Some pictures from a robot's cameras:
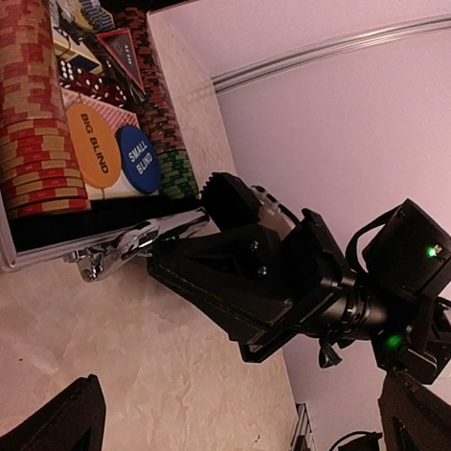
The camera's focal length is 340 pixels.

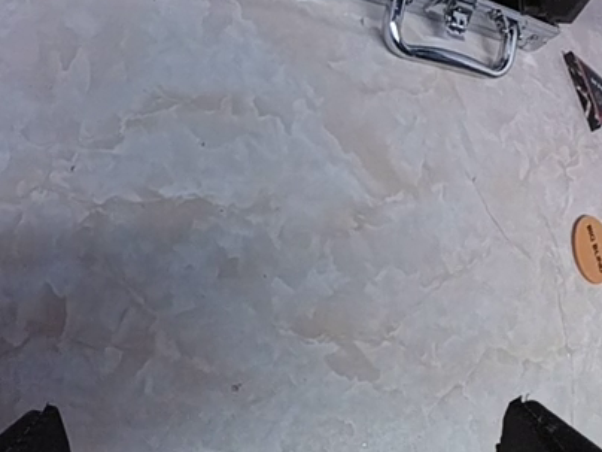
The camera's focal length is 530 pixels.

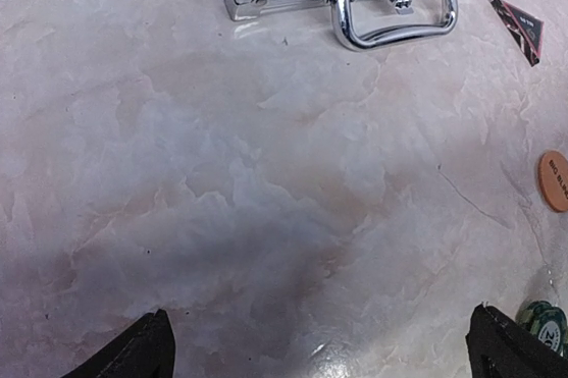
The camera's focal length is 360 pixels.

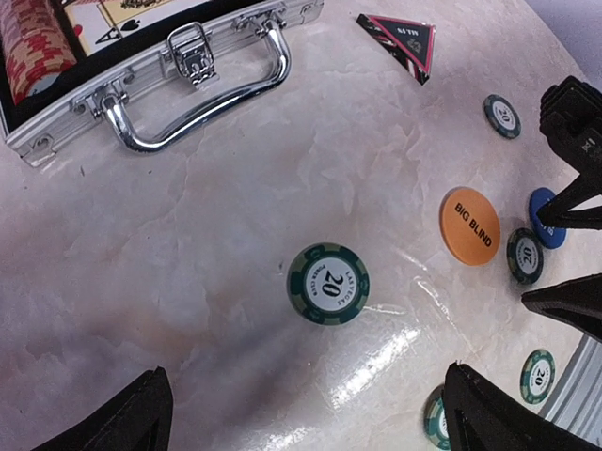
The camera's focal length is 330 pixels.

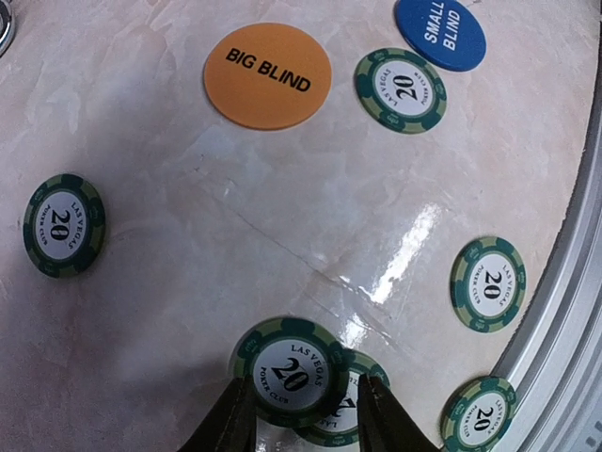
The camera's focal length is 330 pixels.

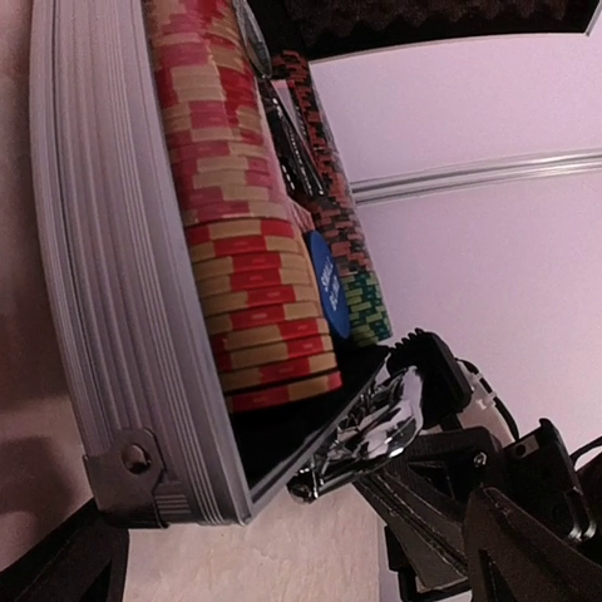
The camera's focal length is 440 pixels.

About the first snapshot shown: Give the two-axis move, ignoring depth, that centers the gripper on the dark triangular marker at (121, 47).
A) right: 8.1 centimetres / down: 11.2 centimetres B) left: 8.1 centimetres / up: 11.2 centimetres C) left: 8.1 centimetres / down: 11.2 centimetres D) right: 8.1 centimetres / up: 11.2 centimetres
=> B)
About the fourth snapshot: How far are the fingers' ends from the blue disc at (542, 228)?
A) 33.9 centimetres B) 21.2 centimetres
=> B)
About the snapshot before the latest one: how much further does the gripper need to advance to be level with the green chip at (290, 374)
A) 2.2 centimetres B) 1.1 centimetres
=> B)
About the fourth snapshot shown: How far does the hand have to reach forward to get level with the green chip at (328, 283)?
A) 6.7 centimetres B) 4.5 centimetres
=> A)
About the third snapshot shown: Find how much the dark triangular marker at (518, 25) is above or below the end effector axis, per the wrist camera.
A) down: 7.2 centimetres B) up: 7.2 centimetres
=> B)
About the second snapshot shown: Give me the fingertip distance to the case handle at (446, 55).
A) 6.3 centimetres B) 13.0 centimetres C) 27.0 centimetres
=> C)
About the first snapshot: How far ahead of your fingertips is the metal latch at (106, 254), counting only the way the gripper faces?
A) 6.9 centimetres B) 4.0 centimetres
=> A)
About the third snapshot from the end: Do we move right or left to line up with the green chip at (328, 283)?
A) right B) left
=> A)
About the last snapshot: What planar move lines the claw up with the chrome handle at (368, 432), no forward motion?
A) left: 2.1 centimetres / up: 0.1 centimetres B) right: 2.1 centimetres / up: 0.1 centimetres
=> B)
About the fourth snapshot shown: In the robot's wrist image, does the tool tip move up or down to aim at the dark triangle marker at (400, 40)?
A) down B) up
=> B)
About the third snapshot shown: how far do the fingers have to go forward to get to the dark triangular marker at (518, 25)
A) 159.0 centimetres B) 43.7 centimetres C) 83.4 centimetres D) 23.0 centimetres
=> D)
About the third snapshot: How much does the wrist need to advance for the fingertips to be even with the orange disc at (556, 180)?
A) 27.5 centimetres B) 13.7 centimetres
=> B)
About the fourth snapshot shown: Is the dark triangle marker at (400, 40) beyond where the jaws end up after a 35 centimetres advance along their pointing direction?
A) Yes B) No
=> B)
